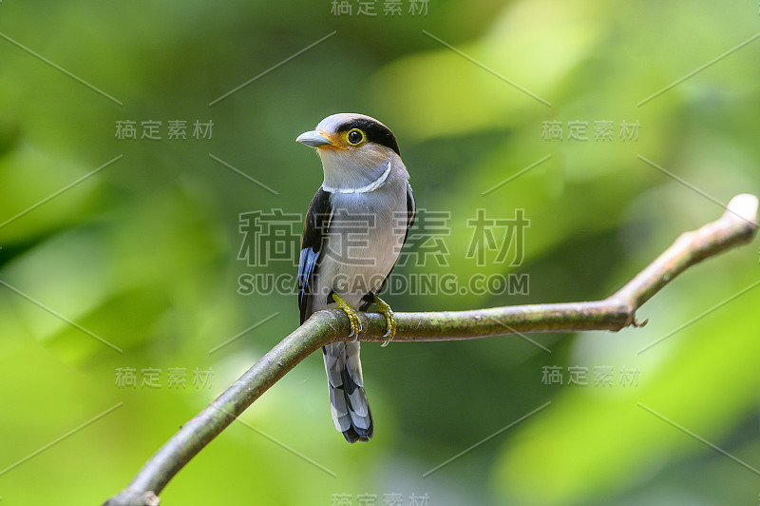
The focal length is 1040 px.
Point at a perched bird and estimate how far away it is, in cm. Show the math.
Location: (353, 247)
Endpoints: (345, 436), (359, 116)
Apparent span = √((359 − 345)² + (436 − 116)²) = 320 px
Physical span ≈ 15.0 cm
Distance from the camera = focal length × physical span / apparent span = 1040 × 15.0 / 320 = 48.8 cm
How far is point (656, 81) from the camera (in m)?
0.589
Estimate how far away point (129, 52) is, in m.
0.611
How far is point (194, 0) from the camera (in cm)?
61.9
